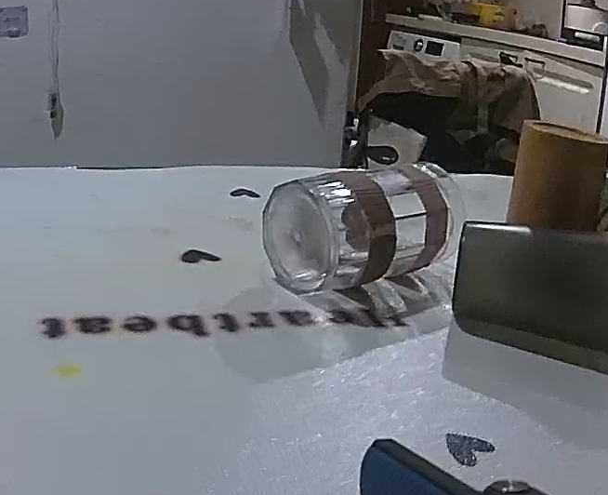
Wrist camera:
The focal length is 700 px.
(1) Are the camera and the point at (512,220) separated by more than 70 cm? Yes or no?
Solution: No
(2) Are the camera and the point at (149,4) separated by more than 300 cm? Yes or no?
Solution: No
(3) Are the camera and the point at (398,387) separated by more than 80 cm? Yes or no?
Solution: No
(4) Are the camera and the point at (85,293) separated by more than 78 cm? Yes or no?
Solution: No
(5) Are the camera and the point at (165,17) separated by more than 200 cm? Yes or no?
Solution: No
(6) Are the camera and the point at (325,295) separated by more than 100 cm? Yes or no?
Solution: No
